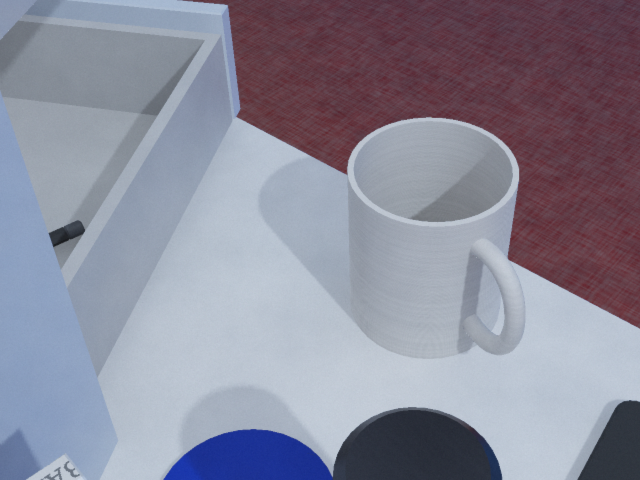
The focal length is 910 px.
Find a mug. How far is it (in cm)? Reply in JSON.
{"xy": [433, 264], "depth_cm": 43.3}
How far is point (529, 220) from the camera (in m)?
1.79
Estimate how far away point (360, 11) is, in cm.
239.3
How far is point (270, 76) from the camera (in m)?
2.19
